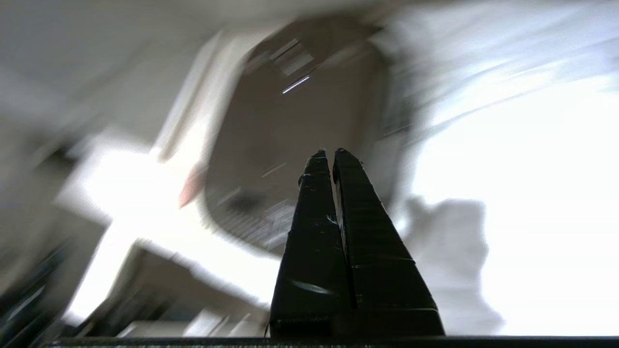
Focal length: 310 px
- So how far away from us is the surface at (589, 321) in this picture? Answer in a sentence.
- It's about 33.1 cm away.
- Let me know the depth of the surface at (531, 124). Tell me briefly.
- 42.6 cm or so.
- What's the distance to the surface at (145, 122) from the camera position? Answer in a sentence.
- Its depth is about 79.3 cm.
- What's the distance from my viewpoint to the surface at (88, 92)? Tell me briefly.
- 68.0 cm, roughly.
